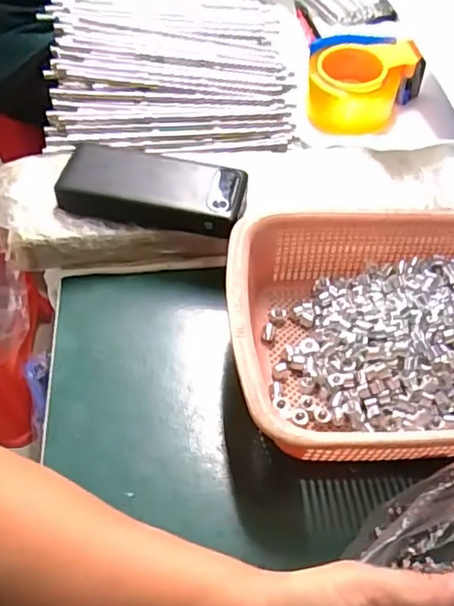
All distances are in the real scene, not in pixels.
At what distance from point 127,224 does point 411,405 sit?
10.98 inches

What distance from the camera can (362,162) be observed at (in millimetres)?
597

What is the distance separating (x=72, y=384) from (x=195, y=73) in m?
0.353

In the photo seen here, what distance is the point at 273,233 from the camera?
488mm

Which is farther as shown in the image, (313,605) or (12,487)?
(12,487)

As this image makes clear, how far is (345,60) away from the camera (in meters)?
0.686

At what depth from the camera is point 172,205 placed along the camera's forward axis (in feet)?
1.649

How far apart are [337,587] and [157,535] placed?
104 mm

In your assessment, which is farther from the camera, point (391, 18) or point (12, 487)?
point (391, 18)

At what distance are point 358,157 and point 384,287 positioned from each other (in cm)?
16.8

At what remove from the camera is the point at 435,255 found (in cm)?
51.1

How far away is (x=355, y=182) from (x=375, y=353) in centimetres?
22.4

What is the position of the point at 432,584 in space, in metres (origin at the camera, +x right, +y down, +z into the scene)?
(0.095, 0.130, 0.252)

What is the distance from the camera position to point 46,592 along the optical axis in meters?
0.295

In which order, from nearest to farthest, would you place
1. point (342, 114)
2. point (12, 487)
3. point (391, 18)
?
point (12, 487), point (342, 114), point (391, 18)

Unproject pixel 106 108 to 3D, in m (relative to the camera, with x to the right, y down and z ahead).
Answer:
(-0.115, -0.185, 0.605)

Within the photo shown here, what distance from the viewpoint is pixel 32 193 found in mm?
514

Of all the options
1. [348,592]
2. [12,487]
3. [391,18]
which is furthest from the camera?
[391,18]

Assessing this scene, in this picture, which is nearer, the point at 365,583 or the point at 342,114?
the point at 365,583

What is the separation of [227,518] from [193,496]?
0.091 feet

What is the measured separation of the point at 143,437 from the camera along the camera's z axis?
426 millimetres

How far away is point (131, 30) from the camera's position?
66.0 centimetres

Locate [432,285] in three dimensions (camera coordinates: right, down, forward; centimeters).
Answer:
(17.5, -1.4, 48.8)
